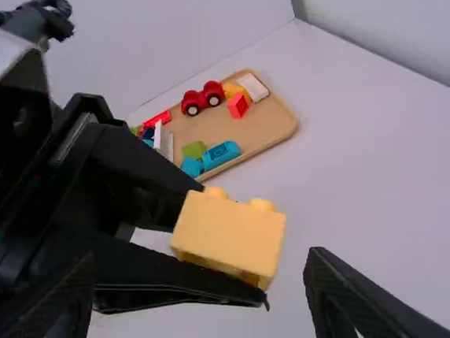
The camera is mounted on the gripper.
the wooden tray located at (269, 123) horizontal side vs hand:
right
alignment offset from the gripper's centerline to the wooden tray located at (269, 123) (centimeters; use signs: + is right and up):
(11.4, -10.7)
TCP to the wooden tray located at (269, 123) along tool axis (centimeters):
41.2
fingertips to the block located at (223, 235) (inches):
0.5
